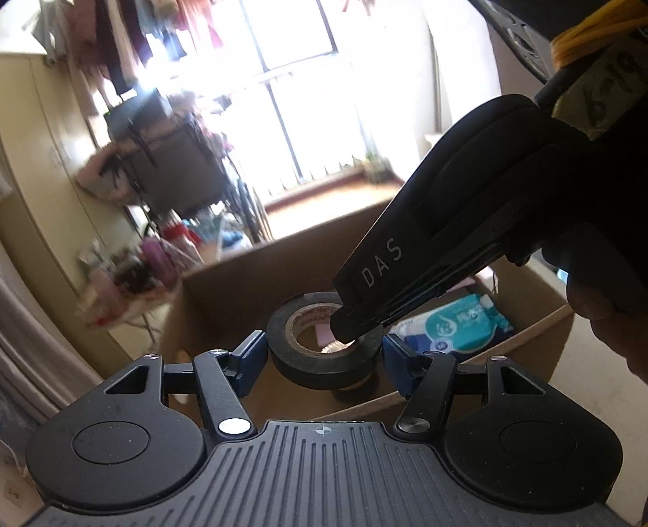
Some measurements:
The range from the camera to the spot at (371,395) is 30 centimetres.
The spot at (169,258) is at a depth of 84 centimetres.
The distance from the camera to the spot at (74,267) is 94 centimetres.
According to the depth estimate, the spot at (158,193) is 129 centimetres from the camera.
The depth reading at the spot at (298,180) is 243 centimetres.
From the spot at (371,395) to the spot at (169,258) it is 77 centimetres.
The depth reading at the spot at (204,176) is 133 centimetres.
